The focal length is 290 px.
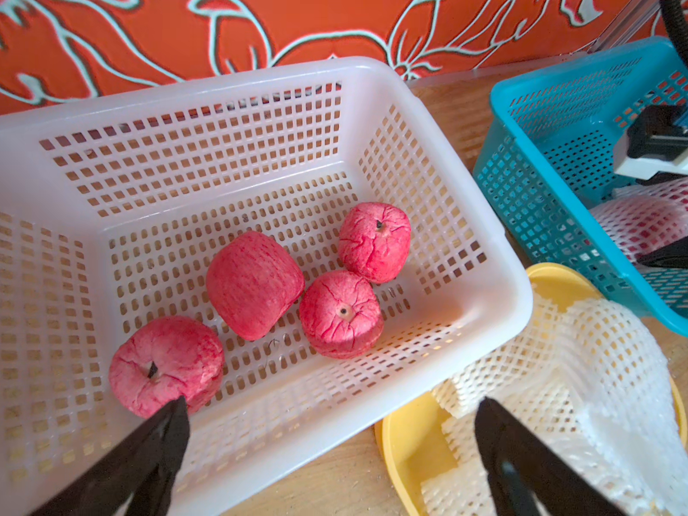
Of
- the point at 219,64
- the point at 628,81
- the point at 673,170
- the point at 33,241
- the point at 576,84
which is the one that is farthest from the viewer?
the point at 628,81

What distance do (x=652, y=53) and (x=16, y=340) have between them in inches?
28.88

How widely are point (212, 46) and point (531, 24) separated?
49.8 cm

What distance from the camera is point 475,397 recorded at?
0.24 metres

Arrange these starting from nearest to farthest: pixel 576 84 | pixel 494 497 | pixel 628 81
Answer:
1. pixel 494 497
2. pixel 576 84
3. pixel 628 81

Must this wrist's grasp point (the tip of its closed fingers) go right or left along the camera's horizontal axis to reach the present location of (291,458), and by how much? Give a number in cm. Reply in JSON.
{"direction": "left", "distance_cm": 2.4}

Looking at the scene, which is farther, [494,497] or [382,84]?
[382,84]

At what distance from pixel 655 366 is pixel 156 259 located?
397mm

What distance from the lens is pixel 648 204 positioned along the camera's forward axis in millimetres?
326

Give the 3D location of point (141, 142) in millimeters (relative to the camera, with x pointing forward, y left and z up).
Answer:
(234, 171, 91)

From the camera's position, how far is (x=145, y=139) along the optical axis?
0.24 metres

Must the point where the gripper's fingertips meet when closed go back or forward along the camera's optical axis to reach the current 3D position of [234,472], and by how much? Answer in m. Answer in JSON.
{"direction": "forward", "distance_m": 0.050}

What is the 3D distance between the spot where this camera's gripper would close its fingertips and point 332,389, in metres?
0.11

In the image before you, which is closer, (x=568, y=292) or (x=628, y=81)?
(x=568, y=292)

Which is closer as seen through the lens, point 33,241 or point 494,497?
point 494,497

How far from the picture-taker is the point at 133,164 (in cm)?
24.6

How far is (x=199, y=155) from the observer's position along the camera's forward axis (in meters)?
0.27

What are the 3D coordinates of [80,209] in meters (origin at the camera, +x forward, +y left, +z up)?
(0.246, 0.235, 0.040)

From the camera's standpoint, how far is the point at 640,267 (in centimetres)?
31.2

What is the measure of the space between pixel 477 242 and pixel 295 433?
186 millimetres

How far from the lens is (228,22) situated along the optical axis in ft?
0.97

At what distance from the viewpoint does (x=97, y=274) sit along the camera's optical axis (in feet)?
0.84

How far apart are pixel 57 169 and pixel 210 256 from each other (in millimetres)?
130

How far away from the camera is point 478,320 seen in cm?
21.9

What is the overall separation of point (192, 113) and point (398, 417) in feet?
1.01

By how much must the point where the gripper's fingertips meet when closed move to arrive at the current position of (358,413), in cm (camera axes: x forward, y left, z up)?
(6.9, -1.2, -3.4)

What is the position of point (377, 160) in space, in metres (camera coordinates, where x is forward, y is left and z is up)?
(0.312, -0.036, 0.099)
